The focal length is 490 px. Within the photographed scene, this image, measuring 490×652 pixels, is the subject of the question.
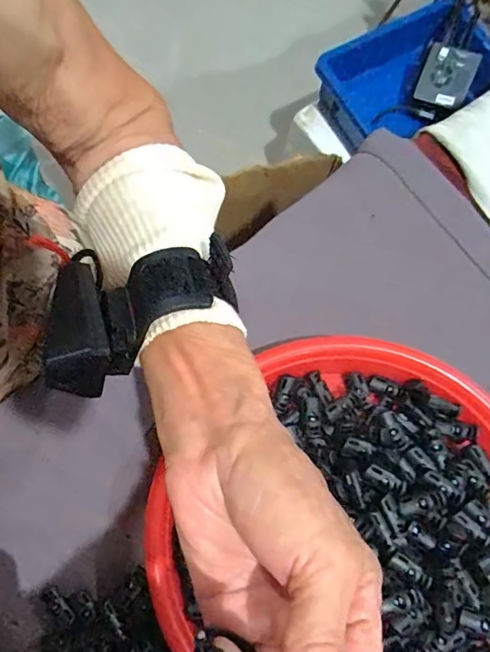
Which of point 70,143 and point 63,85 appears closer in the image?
point 63,85

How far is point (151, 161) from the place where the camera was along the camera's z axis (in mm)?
268

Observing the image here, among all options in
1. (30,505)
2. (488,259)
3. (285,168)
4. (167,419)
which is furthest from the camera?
(285,168)

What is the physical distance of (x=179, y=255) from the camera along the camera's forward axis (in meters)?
0.239

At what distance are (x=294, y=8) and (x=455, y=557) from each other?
1.254m

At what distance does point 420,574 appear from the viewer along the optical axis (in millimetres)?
298

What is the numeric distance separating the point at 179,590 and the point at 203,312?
185 mm

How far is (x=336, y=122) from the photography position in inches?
31.93

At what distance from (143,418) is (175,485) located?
6.23 inches

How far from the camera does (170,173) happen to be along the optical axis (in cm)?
26.9

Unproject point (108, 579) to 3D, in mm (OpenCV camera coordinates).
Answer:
(-90, 168, 300)

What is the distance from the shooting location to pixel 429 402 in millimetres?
346

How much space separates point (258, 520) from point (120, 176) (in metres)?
0.191

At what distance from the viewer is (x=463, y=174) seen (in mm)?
428

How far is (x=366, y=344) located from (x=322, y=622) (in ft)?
0.727

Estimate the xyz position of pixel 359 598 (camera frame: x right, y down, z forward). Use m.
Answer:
(0.041, 0.100, 0.174)

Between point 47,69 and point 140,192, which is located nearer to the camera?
point 47,69

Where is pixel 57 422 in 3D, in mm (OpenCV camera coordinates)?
(-136, 70, 334)

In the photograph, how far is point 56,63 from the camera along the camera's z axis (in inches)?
8.58

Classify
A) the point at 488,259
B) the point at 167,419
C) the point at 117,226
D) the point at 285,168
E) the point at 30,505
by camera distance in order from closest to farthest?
the point at 167,419 → the point at 117,226 → the point at 30,505 → the point at 488,259 → the point at 285,168

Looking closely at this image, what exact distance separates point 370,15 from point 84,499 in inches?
47.67

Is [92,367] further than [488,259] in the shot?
No

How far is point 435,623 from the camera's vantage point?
0.291 meters
